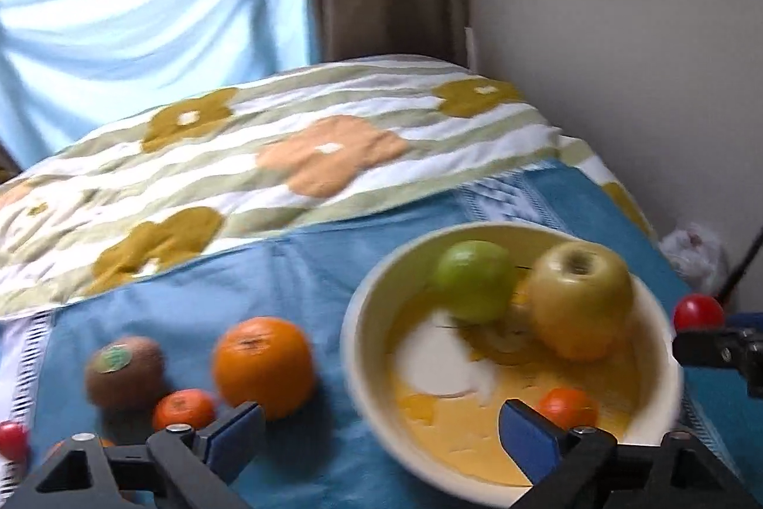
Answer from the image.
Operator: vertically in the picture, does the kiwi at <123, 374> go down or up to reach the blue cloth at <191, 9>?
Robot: Up.
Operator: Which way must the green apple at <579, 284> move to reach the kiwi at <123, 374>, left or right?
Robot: Left.
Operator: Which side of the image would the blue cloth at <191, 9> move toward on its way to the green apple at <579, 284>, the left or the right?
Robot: Right.
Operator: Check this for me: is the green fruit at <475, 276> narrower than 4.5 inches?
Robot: Yes.
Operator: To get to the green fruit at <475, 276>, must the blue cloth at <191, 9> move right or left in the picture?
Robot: Right.
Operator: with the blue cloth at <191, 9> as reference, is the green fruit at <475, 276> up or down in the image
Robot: Down.
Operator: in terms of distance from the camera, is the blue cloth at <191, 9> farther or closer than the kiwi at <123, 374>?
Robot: Farther.
